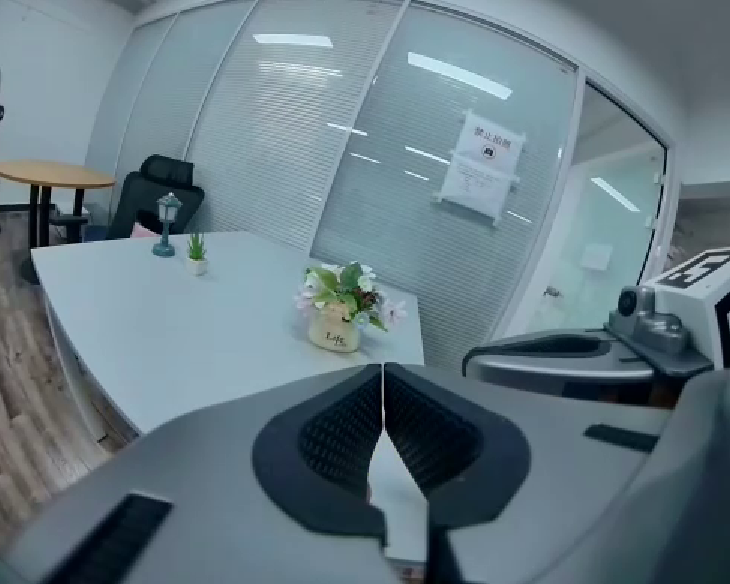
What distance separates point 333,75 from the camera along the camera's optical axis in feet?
2.885

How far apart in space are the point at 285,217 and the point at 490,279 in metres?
1.126

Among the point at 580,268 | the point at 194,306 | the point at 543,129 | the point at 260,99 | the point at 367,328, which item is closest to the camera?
the point at 194,306

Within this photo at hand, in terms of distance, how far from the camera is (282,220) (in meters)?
1.138

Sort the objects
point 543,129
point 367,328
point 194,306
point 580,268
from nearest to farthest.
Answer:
point 194,306 → point 367,328 → point 543,129 → point 580,268

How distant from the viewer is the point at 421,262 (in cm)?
109.5

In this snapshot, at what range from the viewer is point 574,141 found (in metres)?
0.756

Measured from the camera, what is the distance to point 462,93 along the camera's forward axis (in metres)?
0.811

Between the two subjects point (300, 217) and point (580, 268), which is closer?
point (300, 217)

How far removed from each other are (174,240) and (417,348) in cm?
93.1

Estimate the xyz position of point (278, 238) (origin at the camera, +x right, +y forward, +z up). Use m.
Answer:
(-0.475, 1.169, 0.280)

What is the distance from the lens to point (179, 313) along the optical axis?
1.367 feet

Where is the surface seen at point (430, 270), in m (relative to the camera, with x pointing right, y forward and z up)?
(0.330, 1.099, 0.105)

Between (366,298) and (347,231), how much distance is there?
2.354 ft

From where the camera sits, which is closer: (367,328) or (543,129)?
(367,328)

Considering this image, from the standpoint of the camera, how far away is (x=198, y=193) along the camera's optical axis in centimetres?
111.5

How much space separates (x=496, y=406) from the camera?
0.064 m

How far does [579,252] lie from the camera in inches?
59.42

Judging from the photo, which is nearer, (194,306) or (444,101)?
(194,306)

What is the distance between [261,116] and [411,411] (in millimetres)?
1506

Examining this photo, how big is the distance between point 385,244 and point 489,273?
0.553m

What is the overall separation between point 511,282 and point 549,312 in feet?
4.092

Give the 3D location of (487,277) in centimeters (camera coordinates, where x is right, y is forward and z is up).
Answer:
(62.8, 106.3, 6.0)
